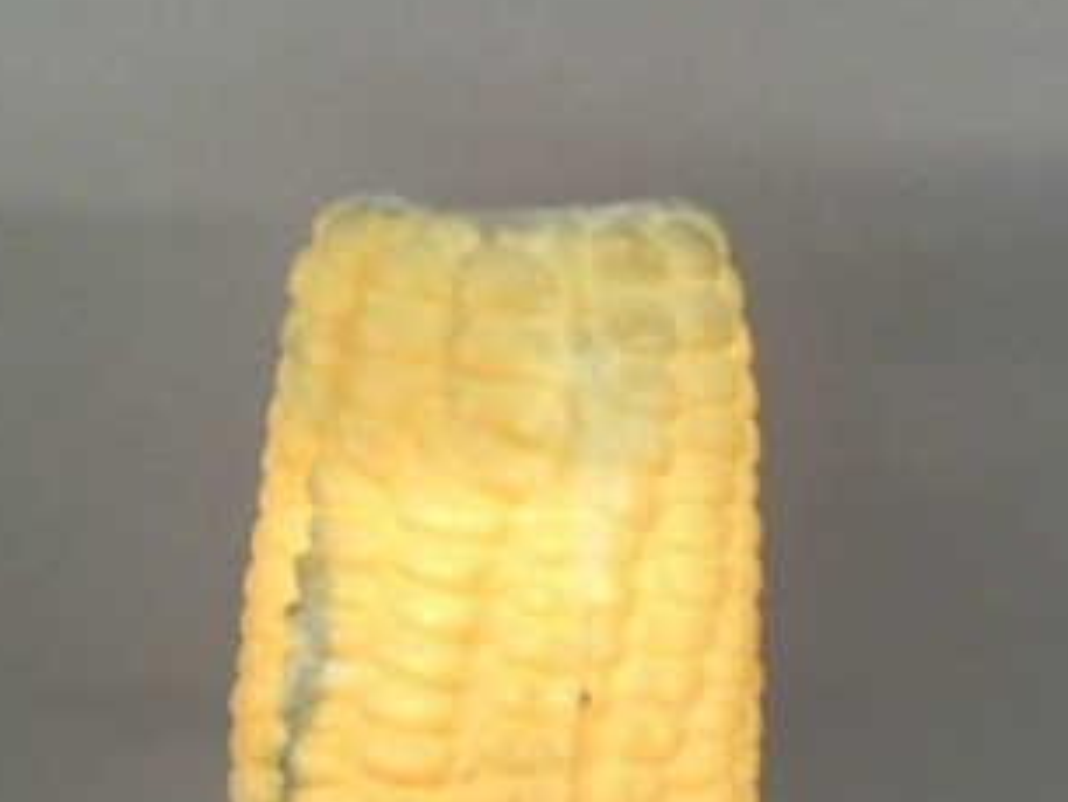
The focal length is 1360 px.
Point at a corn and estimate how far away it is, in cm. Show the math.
Location: (502, 628)
Endpoints: (233, 784), (755, 791)
Span in pixels = √((755 - 233)² + (791 - 784)²) = 522 px
Actual span ≈ 4.4 cm
Distance = focal length × actual span / span in pixels = 1360 × 4.4 / 522 = 11.5 cm
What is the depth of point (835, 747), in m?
0.262
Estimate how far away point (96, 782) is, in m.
0.252
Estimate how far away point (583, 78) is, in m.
0.213
